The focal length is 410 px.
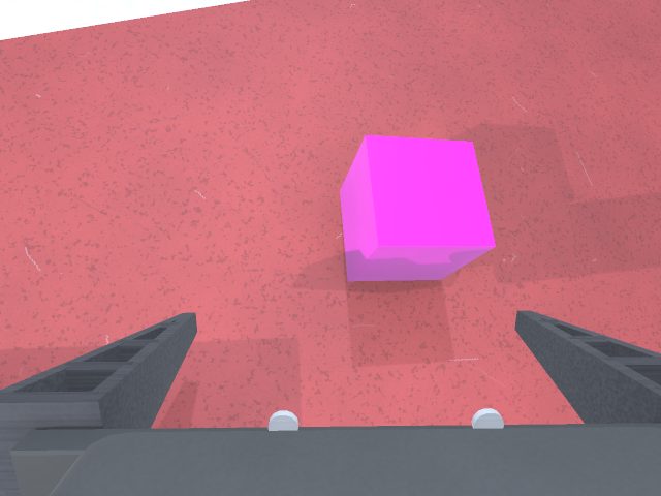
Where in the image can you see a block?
(413, 210)

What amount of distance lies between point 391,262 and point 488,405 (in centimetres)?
7.0

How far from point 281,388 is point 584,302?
0.461 ft

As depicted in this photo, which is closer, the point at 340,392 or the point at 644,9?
the point at 340,392

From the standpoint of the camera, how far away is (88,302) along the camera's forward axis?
0.14m

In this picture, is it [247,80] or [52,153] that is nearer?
[52,153]

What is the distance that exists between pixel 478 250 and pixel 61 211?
15.3 centimetres

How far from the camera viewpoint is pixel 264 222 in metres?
0.17

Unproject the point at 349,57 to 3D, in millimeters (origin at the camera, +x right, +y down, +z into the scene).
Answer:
(10, -97, 207)

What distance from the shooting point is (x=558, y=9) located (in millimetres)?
255

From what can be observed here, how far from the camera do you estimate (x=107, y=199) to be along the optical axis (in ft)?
0.52

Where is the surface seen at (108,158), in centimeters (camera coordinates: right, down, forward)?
(-8.9, -3.6, 16.3)

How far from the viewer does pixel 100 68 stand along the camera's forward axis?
0.18 meters

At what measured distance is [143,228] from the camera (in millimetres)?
156

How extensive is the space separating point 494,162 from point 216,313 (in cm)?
15.0

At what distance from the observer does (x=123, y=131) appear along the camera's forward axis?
168mm

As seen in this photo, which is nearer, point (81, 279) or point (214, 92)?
point (81, 279)

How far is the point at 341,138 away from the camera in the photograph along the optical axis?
0.619 ft
